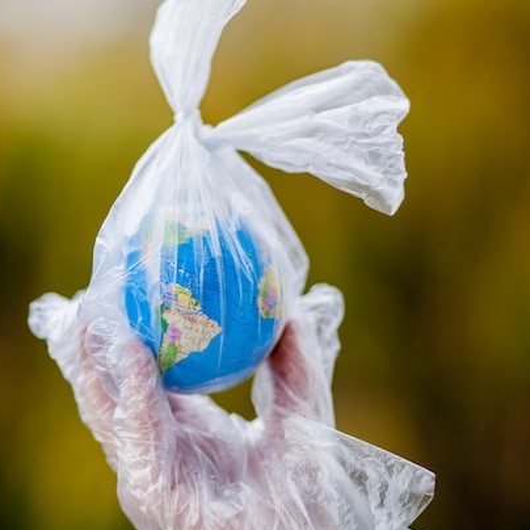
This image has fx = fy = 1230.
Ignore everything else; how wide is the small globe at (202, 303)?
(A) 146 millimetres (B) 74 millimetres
B
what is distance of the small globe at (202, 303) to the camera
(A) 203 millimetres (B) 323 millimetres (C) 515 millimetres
C
